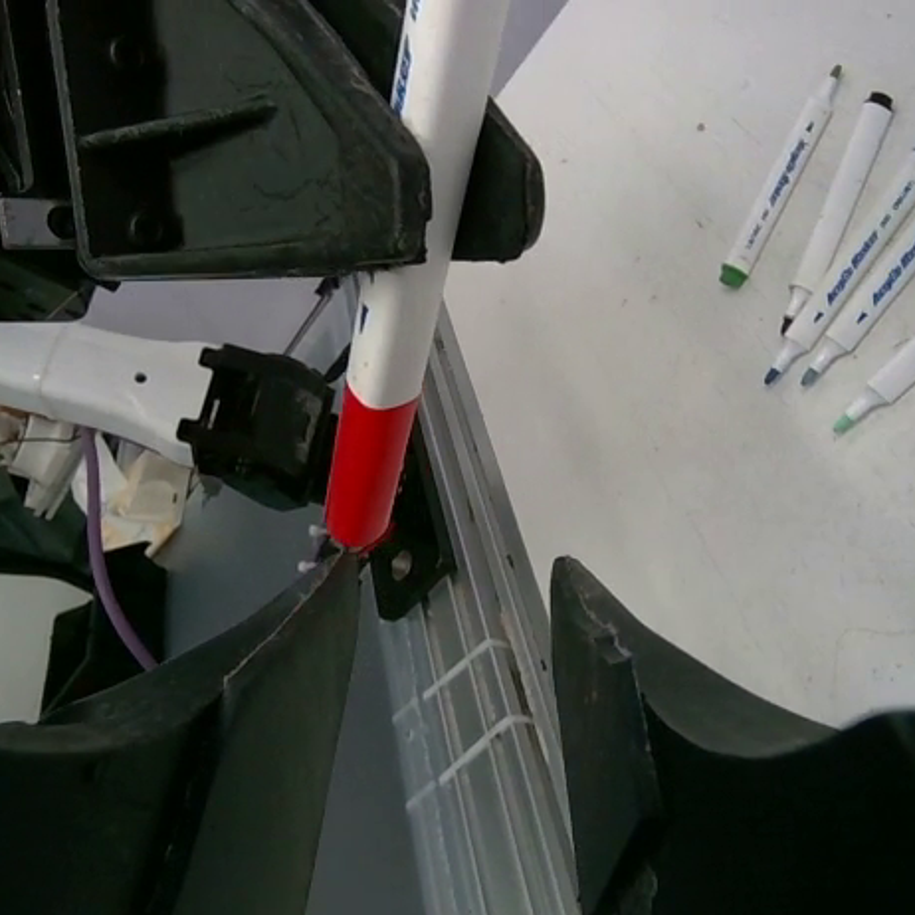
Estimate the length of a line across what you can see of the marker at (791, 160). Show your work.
Real size: about 11.4 cm
Opposite edges: (727, 286), (841, 66)
Size in the image = sqrt((841 - 727)^2 + (286 - 66)^2) = 248 px
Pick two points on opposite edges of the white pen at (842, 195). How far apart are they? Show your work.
Real size: about 10.7 cm
Opposite edges: (791, 324), (884, 94)
Size in the image = sqrt((884 - 791)^2 + (324 - 94)^2) = 248 px
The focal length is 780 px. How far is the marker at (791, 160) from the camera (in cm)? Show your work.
Distance = focal length * real size / size in the image = 780 * 11.4 / 248 = 35.9 cm
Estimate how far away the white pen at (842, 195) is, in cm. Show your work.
Distance = focal length * real size / size in the image = 780 * 10.7 / 248 = 33.7 cm
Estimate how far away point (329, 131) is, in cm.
10.6
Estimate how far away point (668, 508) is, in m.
0.360
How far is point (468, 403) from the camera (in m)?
0.524
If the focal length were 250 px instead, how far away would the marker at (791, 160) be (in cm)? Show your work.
Distance = focal length * real size / size in the image = 250 * 11.4 / 248 = 11.5 cm
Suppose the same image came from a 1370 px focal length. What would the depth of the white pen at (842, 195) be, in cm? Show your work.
Distance = focal length * real size / size in the image = 1370 * 10.7 / 248 = 59.1 cm
